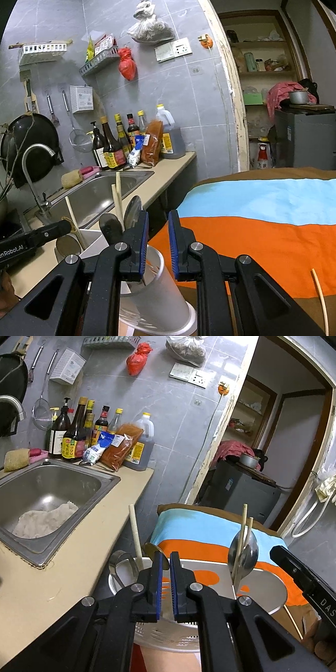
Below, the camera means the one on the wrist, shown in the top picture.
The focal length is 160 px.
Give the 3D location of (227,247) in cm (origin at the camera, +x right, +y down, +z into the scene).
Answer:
(10.1, 13.0, 23.1)

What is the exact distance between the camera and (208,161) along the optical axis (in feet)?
2.482

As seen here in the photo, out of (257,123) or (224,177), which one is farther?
(257,123)

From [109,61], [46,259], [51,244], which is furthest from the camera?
[109,61]

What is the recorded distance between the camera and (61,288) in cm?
4.0

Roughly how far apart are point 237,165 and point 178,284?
2.039 ft

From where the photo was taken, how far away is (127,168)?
2.439 ft

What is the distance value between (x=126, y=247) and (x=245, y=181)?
39.0 cm

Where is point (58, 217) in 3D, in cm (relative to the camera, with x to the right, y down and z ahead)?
(-41.8, 19.0, 49.1)

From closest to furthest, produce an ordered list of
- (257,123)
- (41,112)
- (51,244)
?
(51,244)
(41,112)
(257,123)

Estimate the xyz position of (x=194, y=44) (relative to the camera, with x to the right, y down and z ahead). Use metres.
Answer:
(0.125, -0.538, 0.544)

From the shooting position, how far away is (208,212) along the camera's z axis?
321 mm

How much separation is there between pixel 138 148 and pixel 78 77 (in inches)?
23.18

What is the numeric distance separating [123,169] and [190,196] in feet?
1.387

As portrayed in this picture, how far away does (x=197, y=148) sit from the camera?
75.5 cm

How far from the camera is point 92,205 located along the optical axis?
0.700 meters

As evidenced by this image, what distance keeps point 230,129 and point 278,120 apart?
848mm

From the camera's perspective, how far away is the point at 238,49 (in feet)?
4.499

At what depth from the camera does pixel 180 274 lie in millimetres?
64

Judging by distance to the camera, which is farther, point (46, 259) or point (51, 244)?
point (51, 244)

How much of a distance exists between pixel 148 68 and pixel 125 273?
2.716 ft

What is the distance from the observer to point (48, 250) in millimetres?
280

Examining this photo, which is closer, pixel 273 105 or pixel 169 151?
pixel 169 151
